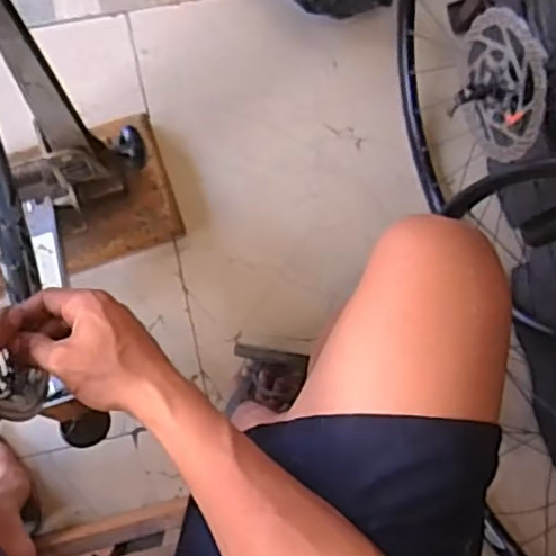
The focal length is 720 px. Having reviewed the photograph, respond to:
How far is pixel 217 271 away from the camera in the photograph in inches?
40.57

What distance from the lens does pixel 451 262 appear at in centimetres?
50.6

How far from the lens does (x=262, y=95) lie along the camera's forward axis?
3.502 feet

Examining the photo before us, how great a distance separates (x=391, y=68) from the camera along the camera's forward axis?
110.3cm

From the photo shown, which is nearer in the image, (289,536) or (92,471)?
(289,536)

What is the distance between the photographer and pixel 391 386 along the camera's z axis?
47.3 cm

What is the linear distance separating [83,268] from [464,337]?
2.003ft

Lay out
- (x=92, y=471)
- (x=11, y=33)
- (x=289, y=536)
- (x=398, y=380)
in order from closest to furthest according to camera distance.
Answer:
(x=289, y=536)
(x=398, y=380)
(x=11, y=33)
(x=92, y=471)

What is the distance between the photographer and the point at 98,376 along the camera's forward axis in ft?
1.565

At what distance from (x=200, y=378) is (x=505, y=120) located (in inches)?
20.08

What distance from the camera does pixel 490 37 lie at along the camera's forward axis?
0.796 meters

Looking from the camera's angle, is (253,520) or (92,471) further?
(92,471)

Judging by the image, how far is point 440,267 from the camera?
0.504 m

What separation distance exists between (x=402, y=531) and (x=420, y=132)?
742mm

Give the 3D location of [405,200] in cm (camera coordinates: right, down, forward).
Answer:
(18.3, -10.9, 106.0)

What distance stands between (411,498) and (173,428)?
15.8 cm

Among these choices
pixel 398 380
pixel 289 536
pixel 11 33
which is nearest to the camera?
pixel 289 536

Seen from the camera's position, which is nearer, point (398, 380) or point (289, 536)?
point (289, 536)

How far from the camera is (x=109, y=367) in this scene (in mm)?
478

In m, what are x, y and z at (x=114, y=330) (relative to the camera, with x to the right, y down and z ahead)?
(-0.113, 0.037, 0.492)

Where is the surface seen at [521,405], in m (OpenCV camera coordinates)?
(0.335, 0.178, 1.009)

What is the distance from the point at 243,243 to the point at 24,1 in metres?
0.465

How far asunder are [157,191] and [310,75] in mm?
298
